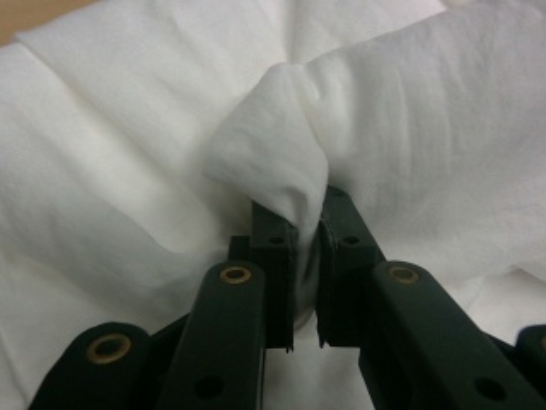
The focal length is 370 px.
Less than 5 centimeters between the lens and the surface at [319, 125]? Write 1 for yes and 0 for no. 0
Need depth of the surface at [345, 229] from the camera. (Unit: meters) 0.084 meters
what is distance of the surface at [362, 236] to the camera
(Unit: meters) 0.081 meters
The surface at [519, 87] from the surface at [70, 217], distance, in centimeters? 13.2 centimeters
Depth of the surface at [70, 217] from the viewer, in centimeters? 10.5 centimeters
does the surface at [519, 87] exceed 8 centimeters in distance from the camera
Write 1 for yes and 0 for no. 1
